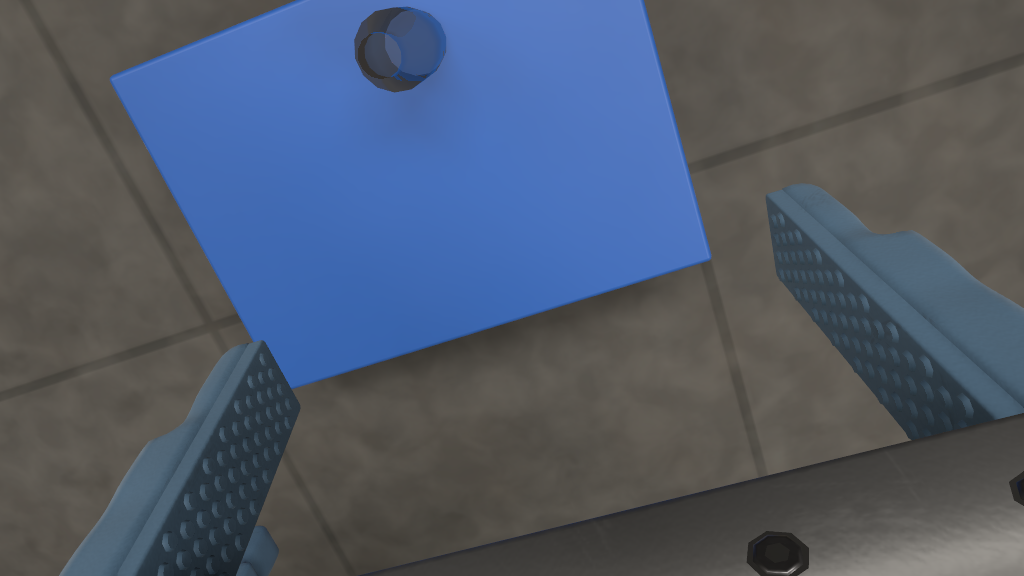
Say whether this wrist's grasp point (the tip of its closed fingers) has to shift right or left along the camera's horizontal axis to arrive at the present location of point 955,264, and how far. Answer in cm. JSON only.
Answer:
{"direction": "right", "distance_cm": 6.4}

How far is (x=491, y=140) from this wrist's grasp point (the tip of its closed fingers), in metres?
0.378

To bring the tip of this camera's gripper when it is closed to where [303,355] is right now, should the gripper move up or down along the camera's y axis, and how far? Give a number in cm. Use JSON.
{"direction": "down", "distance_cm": 5.3}

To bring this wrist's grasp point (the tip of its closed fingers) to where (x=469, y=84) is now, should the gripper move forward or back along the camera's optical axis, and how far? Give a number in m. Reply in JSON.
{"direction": "forward", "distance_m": 0.346}

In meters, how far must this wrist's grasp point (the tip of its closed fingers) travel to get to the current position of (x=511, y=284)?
0.404

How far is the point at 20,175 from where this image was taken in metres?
0.671

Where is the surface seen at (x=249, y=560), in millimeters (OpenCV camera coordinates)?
(-134, 139, 355)

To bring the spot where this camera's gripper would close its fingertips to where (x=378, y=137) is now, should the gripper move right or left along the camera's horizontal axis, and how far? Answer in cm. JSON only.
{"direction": "left", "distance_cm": 10.0}

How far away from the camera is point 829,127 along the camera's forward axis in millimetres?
627

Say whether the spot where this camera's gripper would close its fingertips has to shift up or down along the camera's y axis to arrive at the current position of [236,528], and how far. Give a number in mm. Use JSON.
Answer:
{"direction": "down", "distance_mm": 39}

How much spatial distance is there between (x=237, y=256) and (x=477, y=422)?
32.3cm

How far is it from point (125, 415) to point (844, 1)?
32.53 inches

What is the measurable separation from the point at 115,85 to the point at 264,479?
47.8 centimetres

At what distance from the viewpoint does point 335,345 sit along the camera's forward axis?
0.583 meters

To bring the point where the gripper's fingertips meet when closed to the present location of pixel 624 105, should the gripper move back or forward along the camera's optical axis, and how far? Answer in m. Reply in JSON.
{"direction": "forward", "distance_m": 0.347}

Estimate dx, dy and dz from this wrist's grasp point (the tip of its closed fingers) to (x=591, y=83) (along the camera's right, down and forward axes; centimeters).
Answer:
(5.5, -14.9, 34.2)

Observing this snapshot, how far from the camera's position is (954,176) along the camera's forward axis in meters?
0.640

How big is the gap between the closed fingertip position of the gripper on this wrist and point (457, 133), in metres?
0.380

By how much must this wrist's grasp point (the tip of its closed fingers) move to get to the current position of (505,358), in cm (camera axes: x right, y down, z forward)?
(-0.8, 6.9, 57.6)

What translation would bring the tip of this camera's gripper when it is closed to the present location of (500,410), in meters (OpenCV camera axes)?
(-0.014, 0.128, 0.601)
